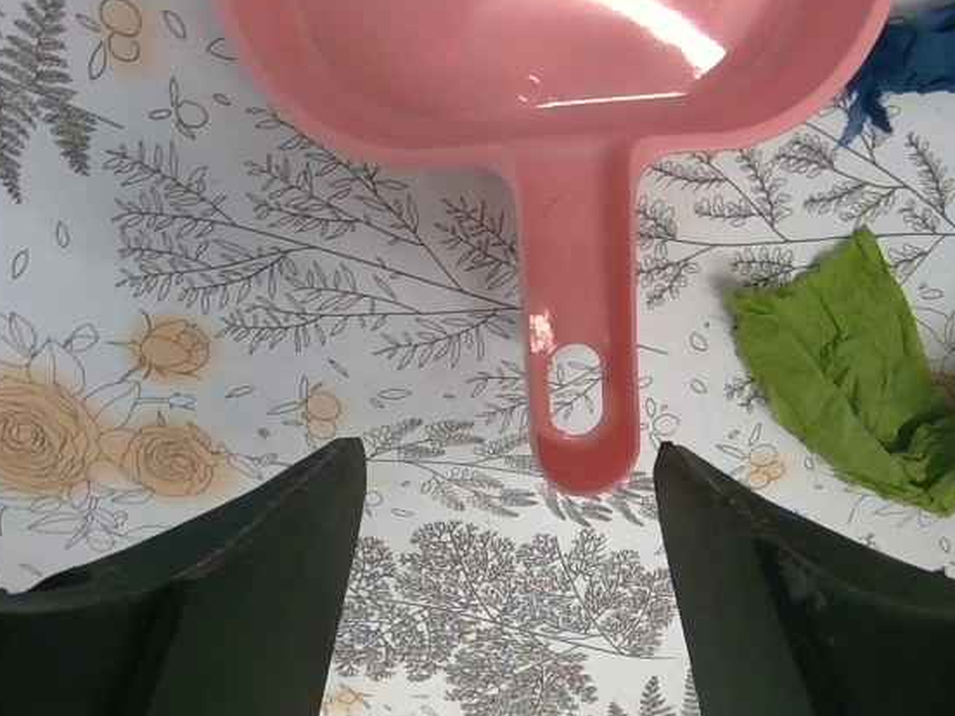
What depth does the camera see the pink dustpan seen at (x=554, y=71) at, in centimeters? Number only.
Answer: 16.6
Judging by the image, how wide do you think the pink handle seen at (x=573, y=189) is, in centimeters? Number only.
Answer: 2.5
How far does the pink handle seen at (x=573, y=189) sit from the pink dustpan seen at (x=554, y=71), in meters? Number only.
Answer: 0.039
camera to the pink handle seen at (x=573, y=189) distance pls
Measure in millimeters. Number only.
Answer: 147
